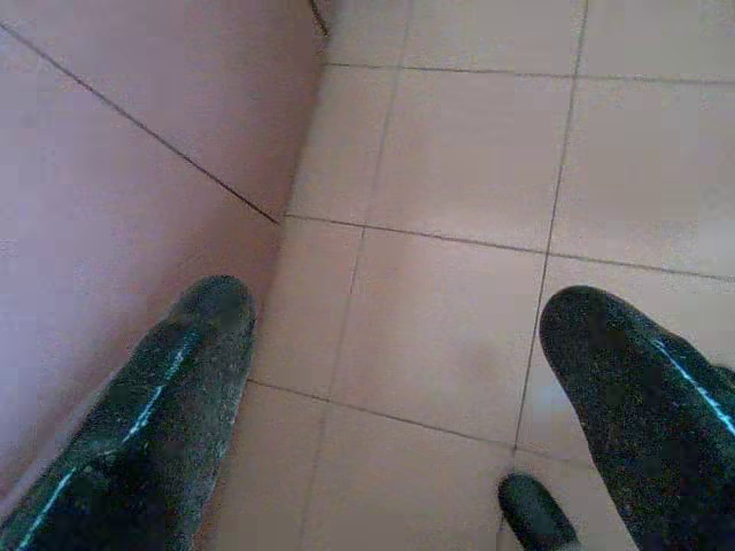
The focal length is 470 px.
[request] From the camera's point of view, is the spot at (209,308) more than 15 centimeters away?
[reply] no
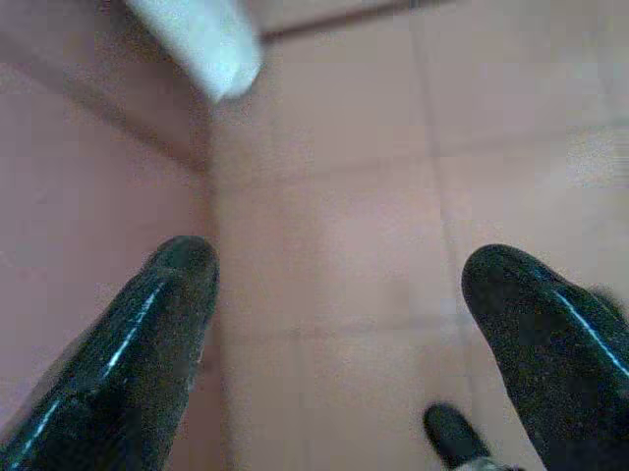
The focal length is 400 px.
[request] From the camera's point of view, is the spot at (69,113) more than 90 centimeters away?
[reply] no
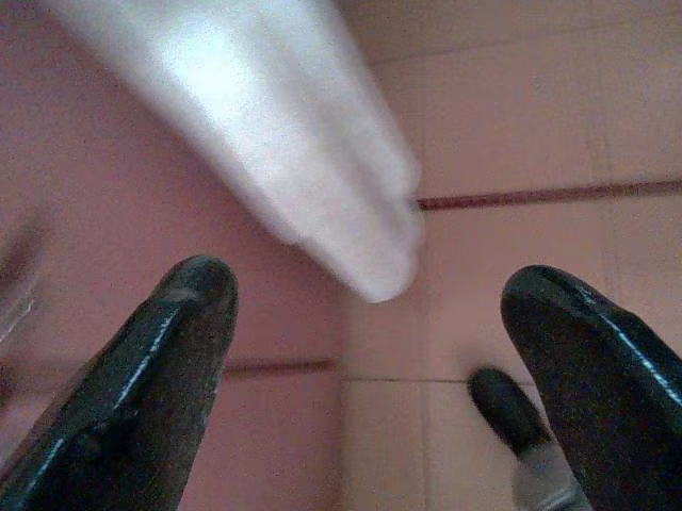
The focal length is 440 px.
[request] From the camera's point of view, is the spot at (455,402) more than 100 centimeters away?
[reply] no
